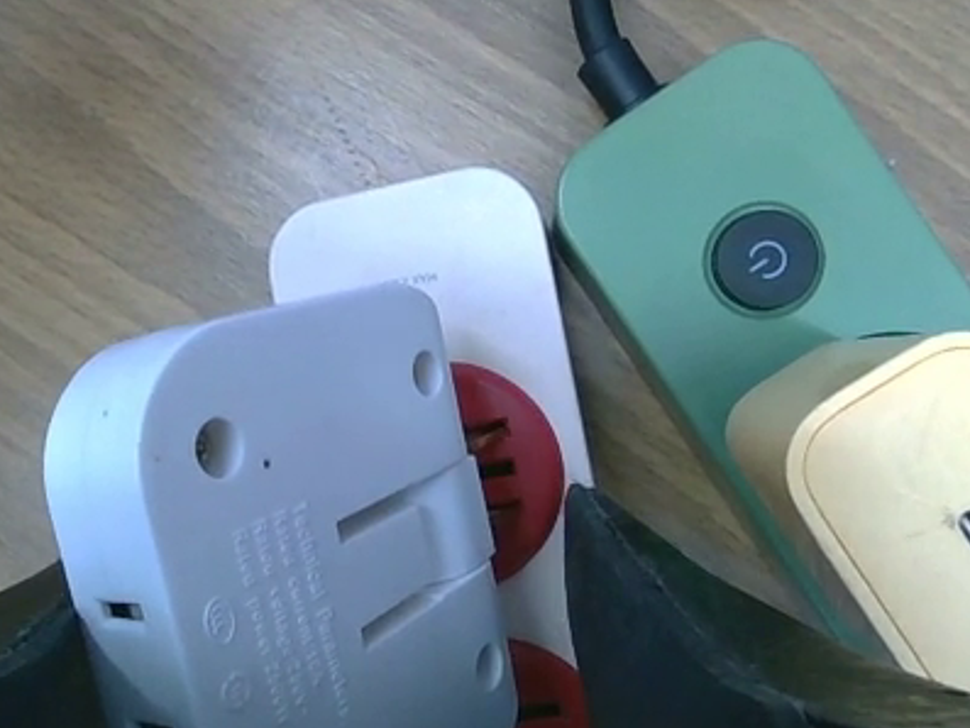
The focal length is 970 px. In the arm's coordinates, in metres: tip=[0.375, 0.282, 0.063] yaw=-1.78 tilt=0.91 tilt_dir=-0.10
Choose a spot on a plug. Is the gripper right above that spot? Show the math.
Plug: pixel (265, 492)
Going straight down, the gripper lands at: (378, 515)
Gap right in the image ≈ -0.003 m
Gap up in the image ≈ 0.006 m
Image right, in the arm's axes = (cos(yaw), sin(yaw)) = (cos(-1.78), sin(-1.78)) = (-0.208, -0.978)
Image up, in the arm's axes = (-sin(yaw), cos(yaw)) = (0.978, -0.208)
Move = gap right · image right + gap up · image up = -0.003 · (-0.208, -0.978) + 0.006 · (0.978, -0.208) = (0.006, 0.002) m
New position = tip + move = (0.375, 0.282) + (0.006, 0.002) = (0.381, 0.284) m
Length of the move = √(0.006² + 0.002²) = 0.006 m
Lined up (within 0.02 m)? 0.006 < 0.02, so yes
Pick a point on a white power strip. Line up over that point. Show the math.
White power strip: pixel (460, 235)
Going straight down, the gripper lands at: (378, 515)
Gap right in the image ≈ 0.012 m
Gap up in the image ≈ 0.043 m
Image right, in the arm's axes = (cos(yaw), sin(yaw)) = (cos(-1.78), sin(-1.78)) = (-0.208, -0.978)
Image up, in the arm's axes = (-sin(yaw), cos(yaw)) = (0.978, -0.208)
Move = gap right · image right + gap up · image up = 0.012 · (-0.208, -0.978) + 0.043 · (0.978, -0.208) = (0.040, -0.021) m
New position = tip + move = (0.375, 0.282) + (0.040, -0.021) = (0.415, 0.261) m
Length of the move = √(0.040² + (-0.021)²) = 0.045 m
Lined up before the move (within 0.02 m)? 0.045 ≥ 0.02, so no
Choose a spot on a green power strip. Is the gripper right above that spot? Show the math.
Green power strip: pixel (736, 225)
Going straight down, the gripper lands at: (378, 515)
Gap right in the image ≈ 0.054 m
Gap up in the image ≈ 0.043 m
Image right, in the arm's axes = (cos(yaw), sin(yaw)) = (cos(-1.78), sin(-1.78)) = (-0.208, -0.978)
Image up, in the arm's axes = (-sin(yaw), cos(yaw)) = (0.978, -0.208)
Move = gap right · image right + gap up · image up = 0.054 · (-0.208, -0.978) + 0.043 · (0.978, -0.208) = (0.031, -0.062) m
New position = tip + move = (0.375, 0.282) + (0.031, -0.062) = (0.406, 0.220) m
Length of the move = √(0.031² + (-0.062)²) = 0.069 m
Lined up (within 0.02 m)? 0.069 ≥ 0.02, so no
